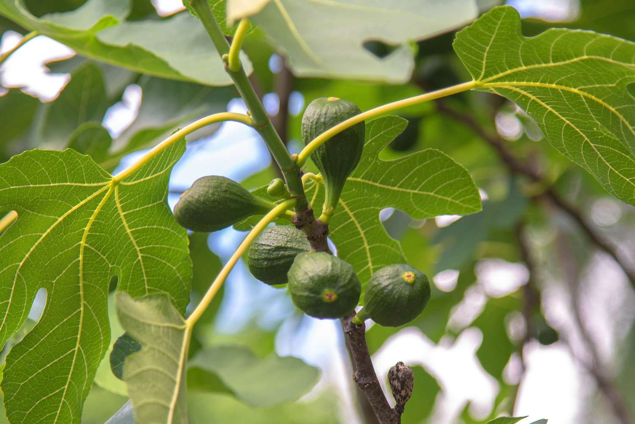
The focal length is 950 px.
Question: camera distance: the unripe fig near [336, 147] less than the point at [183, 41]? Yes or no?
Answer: Yes

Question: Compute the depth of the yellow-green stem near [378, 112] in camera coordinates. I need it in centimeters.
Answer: 54.5 cm

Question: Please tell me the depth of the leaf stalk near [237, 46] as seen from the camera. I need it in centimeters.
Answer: 51.3 cm

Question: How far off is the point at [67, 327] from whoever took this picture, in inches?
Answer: 23.6 in

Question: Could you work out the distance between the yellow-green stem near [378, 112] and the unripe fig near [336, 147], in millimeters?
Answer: 32 mm

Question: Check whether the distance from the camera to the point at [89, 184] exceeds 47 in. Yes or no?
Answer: No

